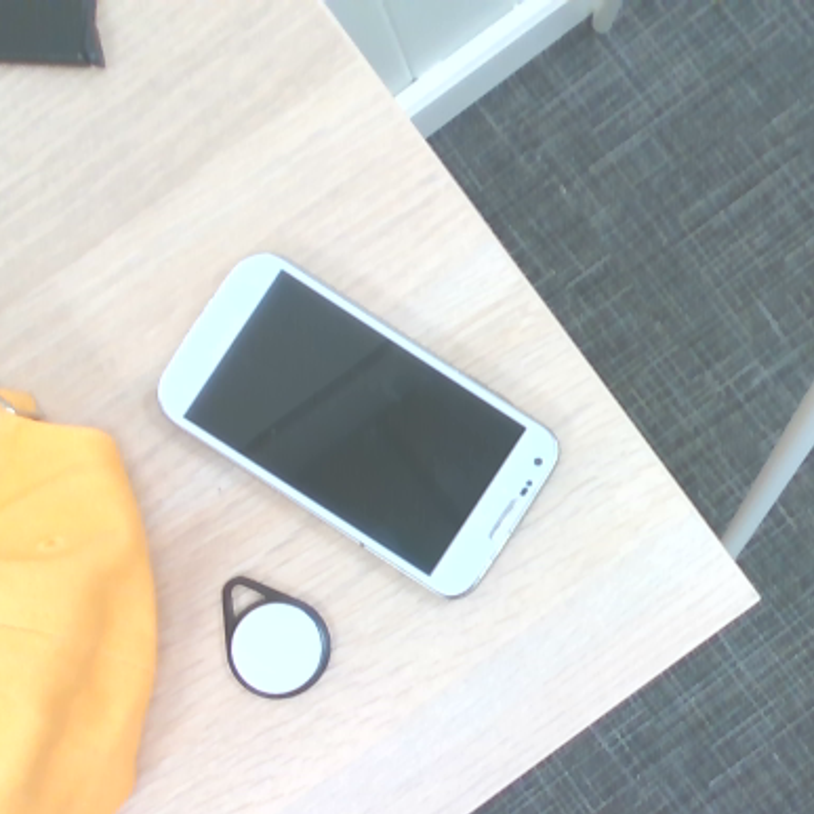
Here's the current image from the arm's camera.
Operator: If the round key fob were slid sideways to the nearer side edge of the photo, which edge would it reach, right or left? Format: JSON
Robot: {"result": "left"}
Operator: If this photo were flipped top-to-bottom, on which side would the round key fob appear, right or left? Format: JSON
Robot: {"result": "left"}
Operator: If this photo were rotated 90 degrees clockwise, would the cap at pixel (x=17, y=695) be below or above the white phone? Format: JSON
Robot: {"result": "above"}
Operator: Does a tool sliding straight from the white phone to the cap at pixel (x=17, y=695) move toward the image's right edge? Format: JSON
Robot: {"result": "no"}
